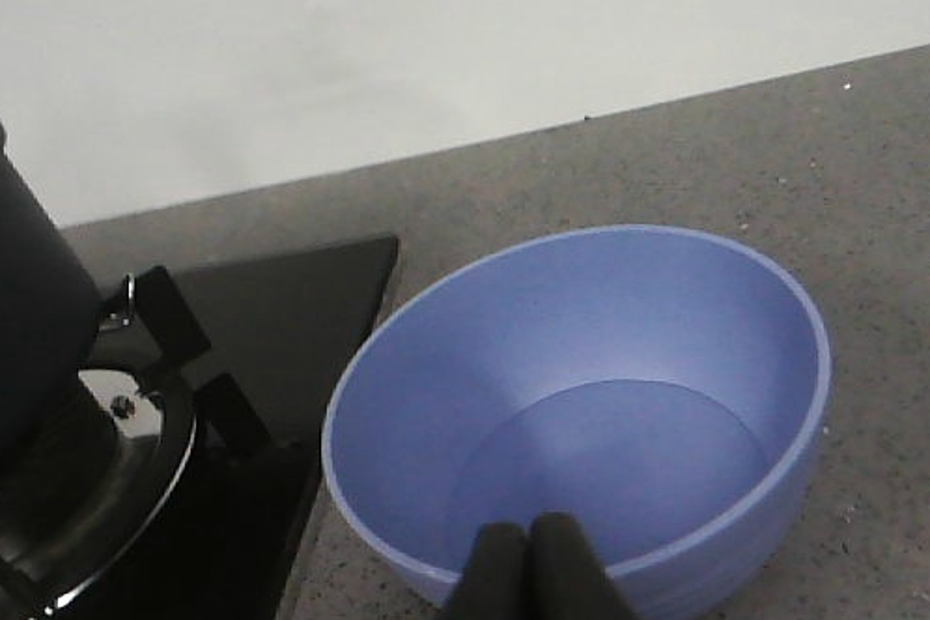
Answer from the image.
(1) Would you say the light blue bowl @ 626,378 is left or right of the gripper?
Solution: For the light blue bowl @ 626,378, it's right.
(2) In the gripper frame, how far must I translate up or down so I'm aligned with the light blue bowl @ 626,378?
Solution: Move the gripper 0.063 meters down.
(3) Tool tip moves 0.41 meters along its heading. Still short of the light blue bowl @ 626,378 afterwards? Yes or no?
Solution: no
